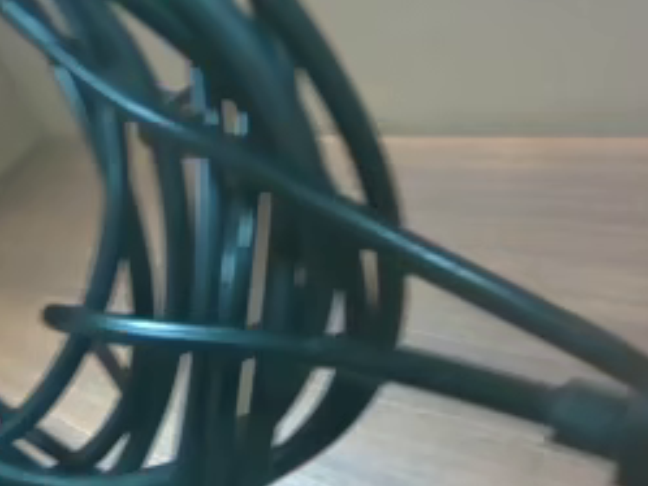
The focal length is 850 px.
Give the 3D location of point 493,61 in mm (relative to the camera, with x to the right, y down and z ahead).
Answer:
(123, -139, 707)

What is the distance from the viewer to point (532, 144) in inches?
27.77

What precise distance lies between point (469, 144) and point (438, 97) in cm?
5.1

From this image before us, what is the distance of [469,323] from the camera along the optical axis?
57.1 centimetres

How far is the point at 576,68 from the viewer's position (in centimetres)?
67.7

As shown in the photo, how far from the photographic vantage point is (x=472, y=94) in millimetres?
737

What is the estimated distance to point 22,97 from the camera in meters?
1.064

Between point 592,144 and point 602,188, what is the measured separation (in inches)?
2.16

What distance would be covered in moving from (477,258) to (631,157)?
0.428 feet

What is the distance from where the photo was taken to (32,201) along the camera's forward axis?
0.955 metres

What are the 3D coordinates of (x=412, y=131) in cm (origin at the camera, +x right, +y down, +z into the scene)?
(7.2, -9.7, 78.8)

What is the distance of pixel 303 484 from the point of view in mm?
503

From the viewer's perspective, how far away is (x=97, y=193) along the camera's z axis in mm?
914

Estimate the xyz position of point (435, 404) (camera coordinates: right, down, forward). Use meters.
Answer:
(0.063, 0.097, 0.526)

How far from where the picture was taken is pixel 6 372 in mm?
695
